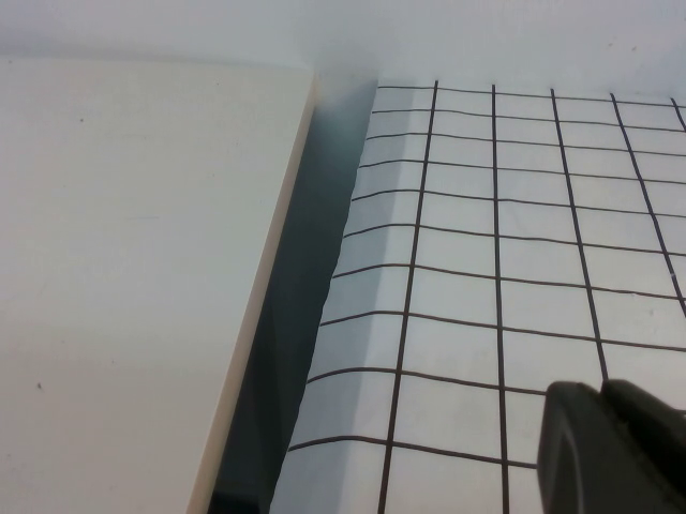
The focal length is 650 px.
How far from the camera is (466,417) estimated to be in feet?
1.103

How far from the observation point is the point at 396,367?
1.175 ft

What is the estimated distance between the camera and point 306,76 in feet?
1.978

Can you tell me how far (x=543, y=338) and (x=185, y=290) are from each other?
0.688 feet

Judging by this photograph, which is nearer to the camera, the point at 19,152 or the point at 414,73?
the point at 19,152

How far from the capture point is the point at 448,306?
0.395 meters

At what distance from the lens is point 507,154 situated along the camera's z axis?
1.722 feet

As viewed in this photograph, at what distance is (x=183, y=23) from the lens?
585 mm

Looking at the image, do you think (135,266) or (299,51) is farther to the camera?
(299,51)

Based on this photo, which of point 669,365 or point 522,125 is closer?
point 669,365

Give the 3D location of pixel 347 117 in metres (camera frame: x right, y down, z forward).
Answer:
(0.002, -0.142, 0.634)

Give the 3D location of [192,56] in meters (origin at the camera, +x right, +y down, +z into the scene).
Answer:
(-0.141, -0.191, 0.605)

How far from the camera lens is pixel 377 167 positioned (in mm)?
510

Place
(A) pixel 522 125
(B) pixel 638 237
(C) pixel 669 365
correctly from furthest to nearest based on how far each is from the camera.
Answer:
(A) pixel 522 125, (B) pixel 638 237, (C) pixel 669 365

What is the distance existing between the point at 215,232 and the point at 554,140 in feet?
0.975

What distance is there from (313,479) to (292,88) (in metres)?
0.378

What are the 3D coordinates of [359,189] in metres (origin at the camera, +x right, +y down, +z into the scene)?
(0.011, -0.057, 0.497)

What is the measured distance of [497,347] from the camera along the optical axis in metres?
0.374

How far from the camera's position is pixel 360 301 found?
0.401 m

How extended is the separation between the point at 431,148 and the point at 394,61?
4.51 inches

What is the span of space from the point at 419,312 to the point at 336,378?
68mm

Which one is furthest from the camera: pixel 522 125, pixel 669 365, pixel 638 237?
pixel 522 125

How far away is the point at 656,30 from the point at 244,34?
35.7 centimetres
